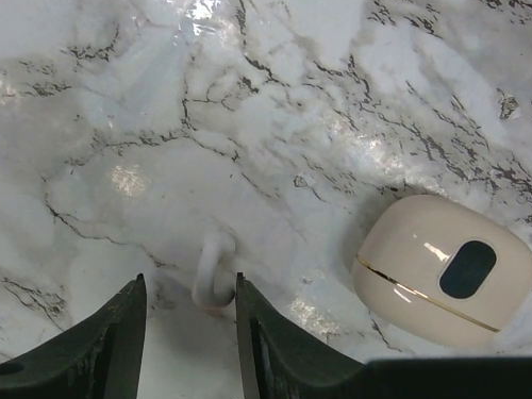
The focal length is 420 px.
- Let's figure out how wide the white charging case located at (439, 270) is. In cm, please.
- Maybe 5.1 centimeters.
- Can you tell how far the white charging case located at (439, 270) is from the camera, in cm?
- 12.8 centimeters from the camera.
